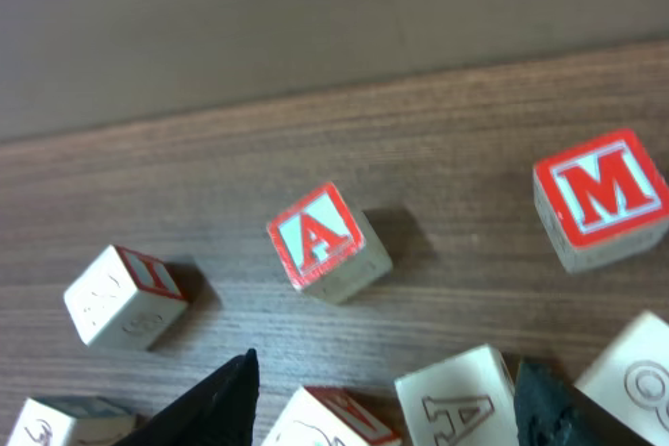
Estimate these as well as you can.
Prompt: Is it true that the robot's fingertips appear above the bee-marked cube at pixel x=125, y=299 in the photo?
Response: No

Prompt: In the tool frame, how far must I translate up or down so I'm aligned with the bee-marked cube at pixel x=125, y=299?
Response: 3.0 centimeters down

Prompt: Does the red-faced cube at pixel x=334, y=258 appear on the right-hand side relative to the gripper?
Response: No

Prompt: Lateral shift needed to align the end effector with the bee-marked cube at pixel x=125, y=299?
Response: 10.3 centimeters to the left

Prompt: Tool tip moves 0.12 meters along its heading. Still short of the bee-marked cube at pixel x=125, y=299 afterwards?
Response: No

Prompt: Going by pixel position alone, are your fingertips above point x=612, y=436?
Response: Yes

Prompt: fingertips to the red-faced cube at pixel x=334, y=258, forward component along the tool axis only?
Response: Roughly 5.5 centimeters

